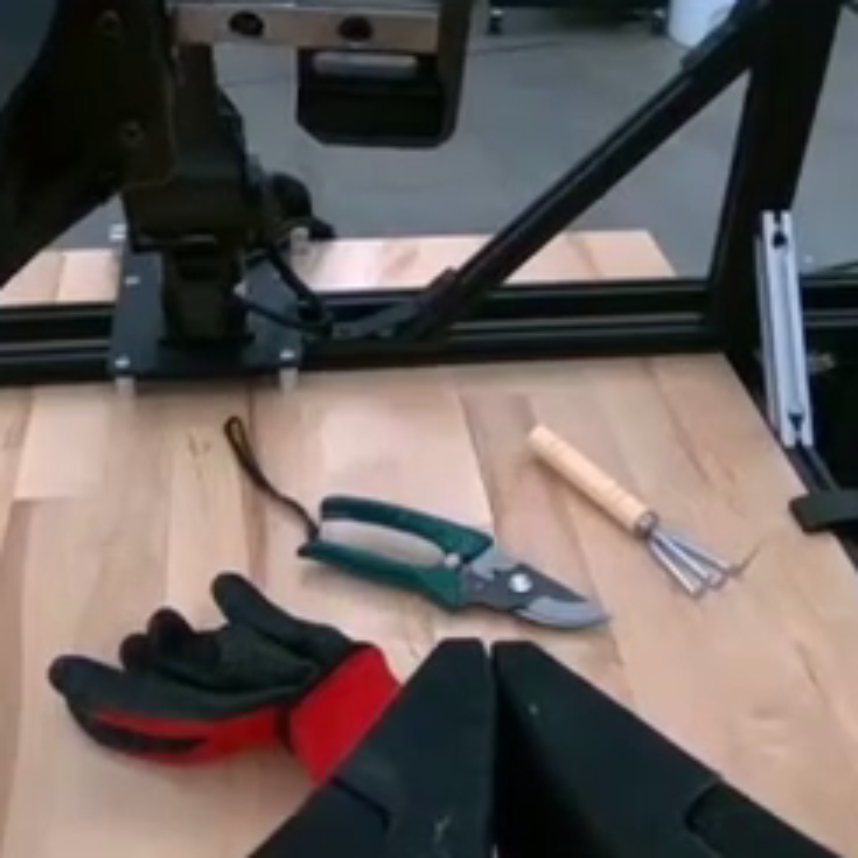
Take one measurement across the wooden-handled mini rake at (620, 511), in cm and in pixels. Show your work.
True size ≈ 14.0 cm
Opposite edges: (537, 455), (725, 583)
Apparent size = sqrt((725 - 537)^2 + (583 - 455)^2) = 227 px
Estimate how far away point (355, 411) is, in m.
0.740
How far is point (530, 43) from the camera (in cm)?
390.9
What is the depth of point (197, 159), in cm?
65.8
